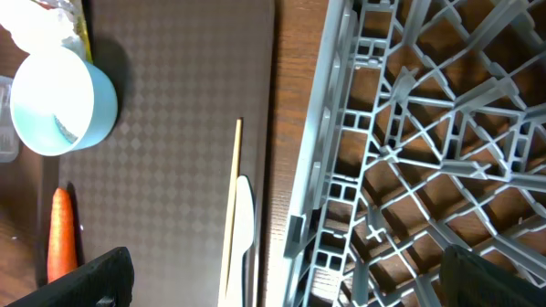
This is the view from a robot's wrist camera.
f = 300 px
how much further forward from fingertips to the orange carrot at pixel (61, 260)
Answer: The orange carrot: 7.8 inches.
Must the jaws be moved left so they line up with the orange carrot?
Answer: yes
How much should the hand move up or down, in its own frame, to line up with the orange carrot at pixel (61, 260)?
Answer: Move the gripper 7.2 inches down.
